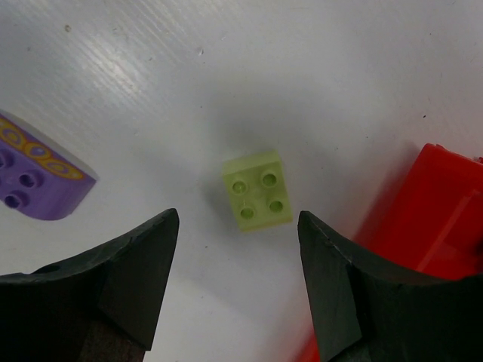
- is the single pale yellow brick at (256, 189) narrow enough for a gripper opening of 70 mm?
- yes
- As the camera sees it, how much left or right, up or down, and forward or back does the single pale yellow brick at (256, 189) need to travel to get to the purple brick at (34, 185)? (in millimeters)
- 116 mm left, 3 mm up and 7 mm back
